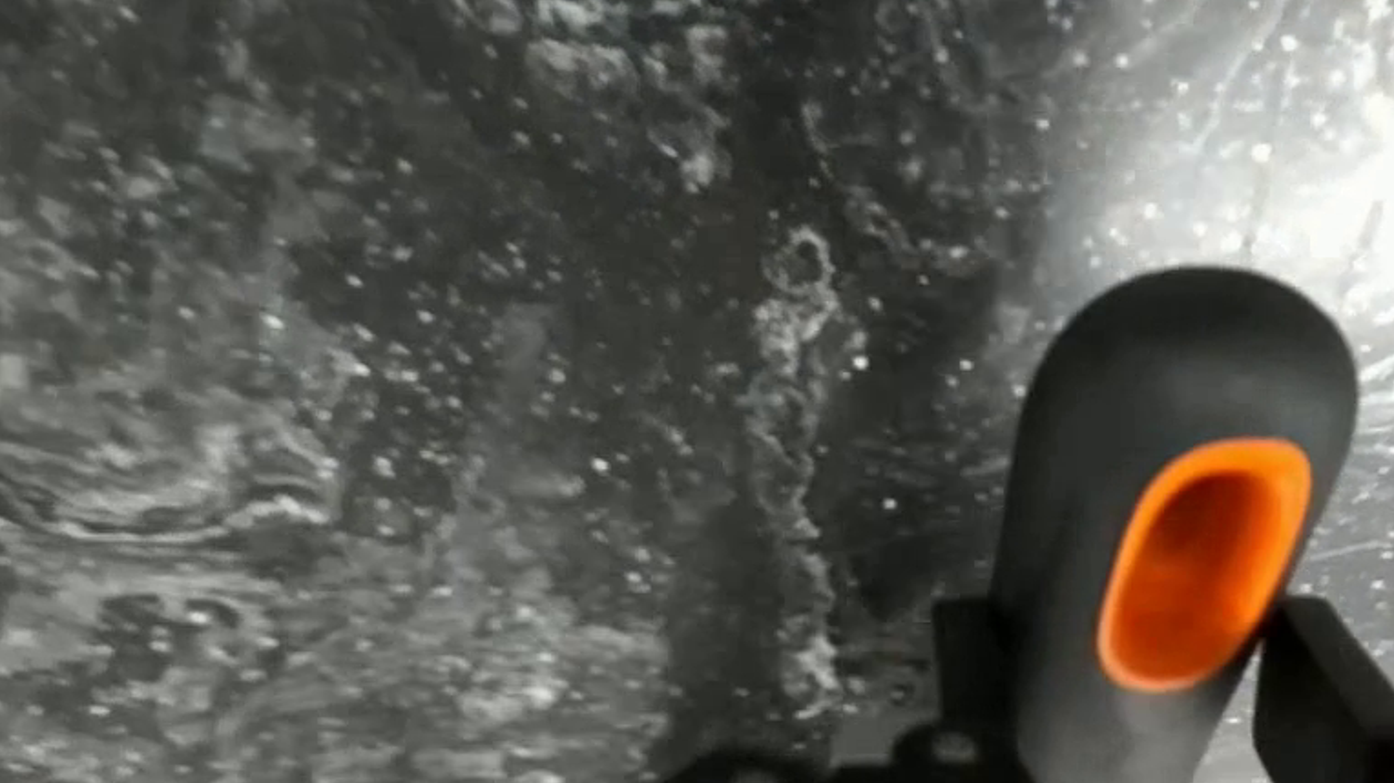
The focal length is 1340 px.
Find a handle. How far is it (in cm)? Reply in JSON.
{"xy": [1192, 395], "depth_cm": 13.4}
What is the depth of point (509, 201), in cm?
18.0
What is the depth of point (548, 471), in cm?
20.6
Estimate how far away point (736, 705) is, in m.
0.24
